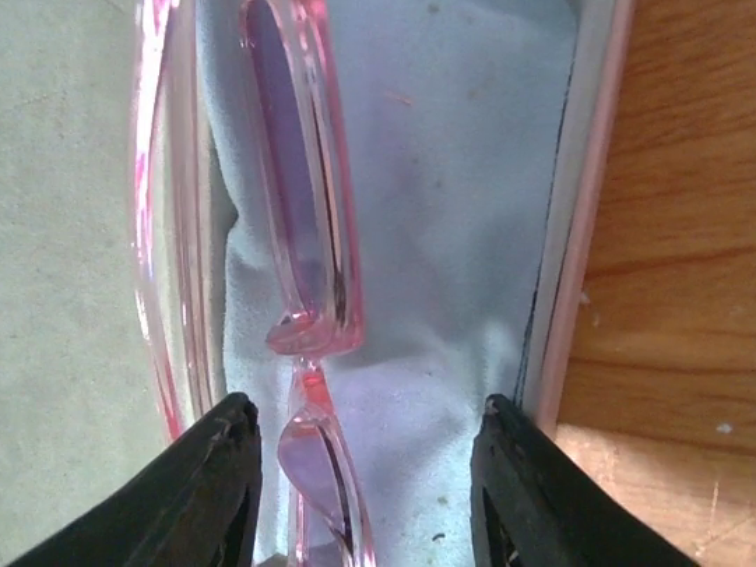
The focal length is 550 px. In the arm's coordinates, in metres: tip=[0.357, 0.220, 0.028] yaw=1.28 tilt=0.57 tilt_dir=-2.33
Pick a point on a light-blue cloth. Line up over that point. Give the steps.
Light-blue cloth: at (454, 39)
Where the gripper would land: (414, 370)
Error right in the picture ≈ 0.007 m
Error up in the picture ≈ 0.064 m
Picture right, in the arm's axes = (cos(yaw), sin(yaw)) = (cos(1.28), sin(1.28)) = (0.287, 0.958)
Picture up, in the arm's axes = (-sin(yaw), cos(yaw)) = (-0.958, 0.287)
Move = error right * picture right + error up * picture up = 0.007 * (0.287, 0.958) + 0.064 * (-0.958, 0.287) = (-0.059, 0.025) m
New position = tip + move = (0.357, 0.220) + (-0.059, 0.025) = (0.298, 0.245) m
Length of the move = sqrt((-0.059)^2 + 0.025^2) = 0.064 m
Lined up to begin with (within 0.02 m)? 0.064 >= 0.02, so no
